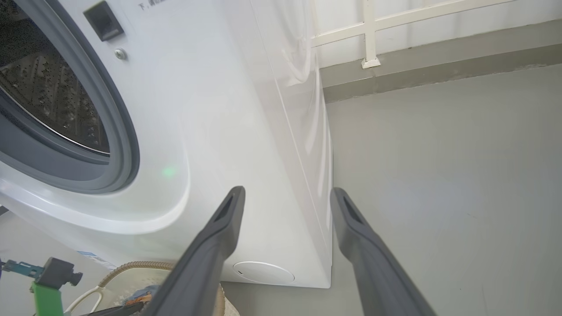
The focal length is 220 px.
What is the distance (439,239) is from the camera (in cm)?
37.3

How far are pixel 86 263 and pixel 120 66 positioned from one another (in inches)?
27.12

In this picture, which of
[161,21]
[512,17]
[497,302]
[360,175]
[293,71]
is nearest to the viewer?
[161,21]

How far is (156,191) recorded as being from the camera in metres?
0.27

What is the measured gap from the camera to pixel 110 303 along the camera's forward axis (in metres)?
0.37

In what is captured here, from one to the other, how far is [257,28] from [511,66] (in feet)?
2.90

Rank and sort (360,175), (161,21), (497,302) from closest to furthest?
(161,21) → (497,302) → (360,175)

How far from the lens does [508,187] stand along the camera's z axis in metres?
0.40

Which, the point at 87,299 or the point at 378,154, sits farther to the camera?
the point at 378,154

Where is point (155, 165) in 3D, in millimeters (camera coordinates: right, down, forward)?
(-137, 7, 232)

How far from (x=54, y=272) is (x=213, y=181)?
23.4 centimetres

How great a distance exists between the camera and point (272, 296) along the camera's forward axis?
394mm

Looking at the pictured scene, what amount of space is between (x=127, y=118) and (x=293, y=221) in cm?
18.9

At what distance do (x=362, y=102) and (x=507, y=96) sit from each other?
39.4 cm

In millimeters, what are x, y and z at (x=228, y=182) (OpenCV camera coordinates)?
(-49, 22, 198)

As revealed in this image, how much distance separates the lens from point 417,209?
42.6 cm

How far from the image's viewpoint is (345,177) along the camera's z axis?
1.784 feet

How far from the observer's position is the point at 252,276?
1.188ft

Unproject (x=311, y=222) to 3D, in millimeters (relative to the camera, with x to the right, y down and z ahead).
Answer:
(34, 72, 244)

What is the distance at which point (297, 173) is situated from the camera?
20.9 cm

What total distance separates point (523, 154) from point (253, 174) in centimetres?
59.3

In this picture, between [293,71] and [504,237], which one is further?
[504,237]
